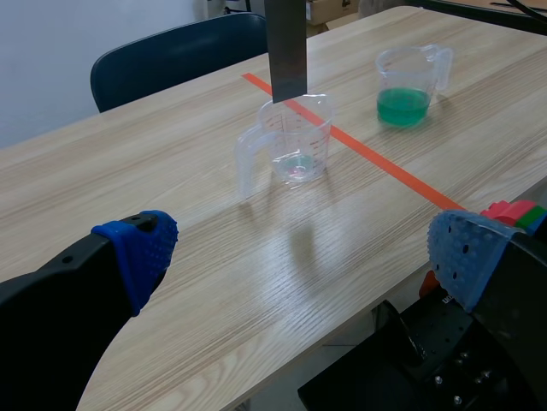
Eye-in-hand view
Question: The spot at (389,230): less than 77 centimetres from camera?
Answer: yes

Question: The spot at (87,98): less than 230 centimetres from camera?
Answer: yes

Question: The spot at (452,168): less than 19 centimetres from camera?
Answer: no

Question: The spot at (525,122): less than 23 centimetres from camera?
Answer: no

